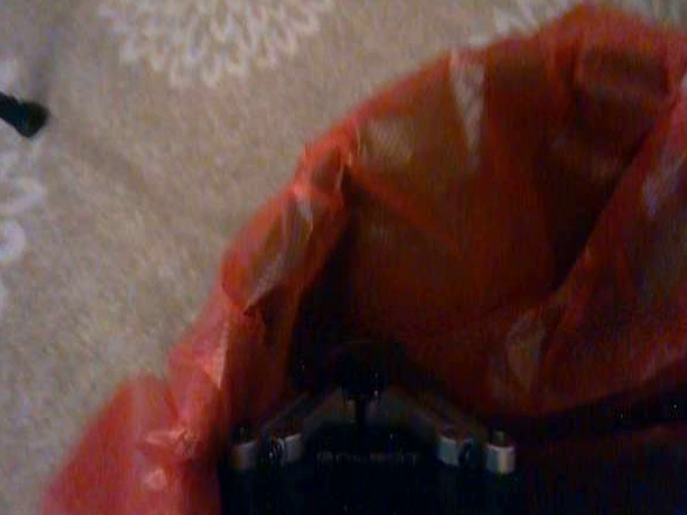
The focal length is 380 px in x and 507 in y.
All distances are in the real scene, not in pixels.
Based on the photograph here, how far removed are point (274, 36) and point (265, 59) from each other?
0.092ft

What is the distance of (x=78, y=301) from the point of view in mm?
370

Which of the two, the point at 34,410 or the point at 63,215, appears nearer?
the point at 34,410

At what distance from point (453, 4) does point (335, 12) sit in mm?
150

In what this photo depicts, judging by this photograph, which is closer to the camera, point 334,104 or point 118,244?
point 118,244

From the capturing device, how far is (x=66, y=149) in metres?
0.420

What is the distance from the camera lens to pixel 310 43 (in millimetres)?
464

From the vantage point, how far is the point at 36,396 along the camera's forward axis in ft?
1.131

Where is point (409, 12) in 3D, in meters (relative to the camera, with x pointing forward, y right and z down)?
(0.478, 0.082, -0.232)

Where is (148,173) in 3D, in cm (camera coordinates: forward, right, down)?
(41.2, -21.4, -6.9)

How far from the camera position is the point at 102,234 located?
39.2 cm

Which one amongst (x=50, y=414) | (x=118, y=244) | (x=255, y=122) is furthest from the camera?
(x=255, y=122)

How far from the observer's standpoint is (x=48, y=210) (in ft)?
1.305

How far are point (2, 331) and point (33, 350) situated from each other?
0.036 meters

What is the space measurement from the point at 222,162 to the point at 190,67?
0.114m

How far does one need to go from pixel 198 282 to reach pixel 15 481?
19.6 cm

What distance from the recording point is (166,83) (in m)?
0.447

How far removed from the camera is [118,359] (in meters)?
0.355

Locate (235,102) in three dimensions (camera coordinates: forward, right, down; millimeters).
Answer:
(440, -125, -136)

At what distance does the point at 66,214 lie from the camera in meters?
0.397

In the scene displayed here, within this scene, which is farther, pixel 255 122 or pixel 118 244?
pixel 255 122

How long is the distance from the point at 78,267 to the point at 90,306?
0.119 feet

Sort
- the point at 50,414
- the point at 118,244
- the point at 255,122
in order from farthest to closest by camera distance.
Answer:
the point at 255,122 → the point at 118,244 → the point at 50,414
